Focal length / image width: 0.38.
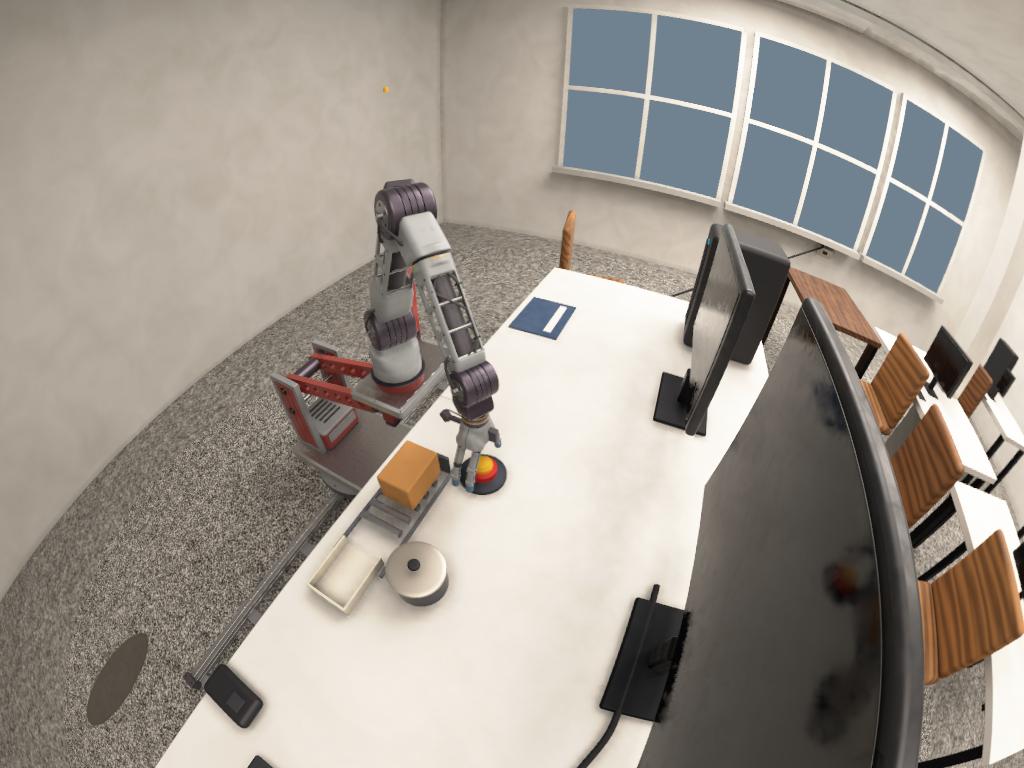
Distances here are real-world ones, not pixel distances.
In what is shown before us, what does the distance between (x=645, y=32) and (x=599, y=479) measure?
4.073 metres

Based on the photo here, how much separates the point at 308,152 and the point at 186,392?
2.175 metres

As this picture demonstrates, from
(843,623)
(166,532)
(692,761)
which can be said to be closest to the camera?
(843,623)

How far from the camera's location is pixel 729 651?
1.123 ft

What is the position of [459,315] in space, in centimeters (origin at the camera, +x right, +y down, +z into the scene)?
(-9.8, -12.8, 71.6)

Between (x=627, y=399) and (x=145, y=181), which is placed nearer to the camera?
(x=627, y=399)

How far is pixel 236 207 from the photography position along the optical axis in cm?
217.8

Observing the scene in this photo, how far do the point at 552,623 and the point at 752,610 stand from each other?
0.461 metres

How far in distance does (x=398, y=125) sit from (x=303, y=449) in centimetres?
355.8

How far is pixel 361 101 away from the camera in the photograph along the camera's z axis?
280.9 centimetres

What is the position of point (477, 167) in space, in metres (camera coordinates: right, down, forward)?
(-0.418, -2.622, 4.209)

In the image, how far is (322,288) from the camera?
3339 millimetres

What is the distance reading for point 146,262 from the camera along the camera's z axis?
5.408ft

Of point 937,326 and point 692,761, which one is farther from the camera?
point 937,326

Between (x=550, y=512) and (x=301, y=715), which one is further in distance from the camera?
(x=550, y=512)

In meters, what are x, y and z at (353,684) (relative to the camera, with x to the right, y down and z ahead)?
(-0.310, 0.589, 0.559)

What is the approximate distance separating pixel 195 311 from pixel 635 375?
114.20 inches

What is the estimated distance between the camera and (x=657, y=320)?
160.9cm

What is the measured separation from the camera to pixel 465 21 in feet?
9.943

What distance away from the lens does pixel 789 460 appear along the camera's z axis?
40.4 cm

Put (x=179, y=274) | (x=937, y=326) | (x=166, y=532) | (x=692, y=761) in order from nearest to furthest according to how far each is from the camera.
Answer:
(x=692, y=761)
(x=166, y=532)
(x=179, y=274)
(x=937, y=326)

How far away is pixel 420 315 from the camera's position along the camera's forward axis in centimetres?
299.4

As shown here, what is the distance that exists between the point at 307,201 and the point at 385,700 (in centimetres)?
348.6
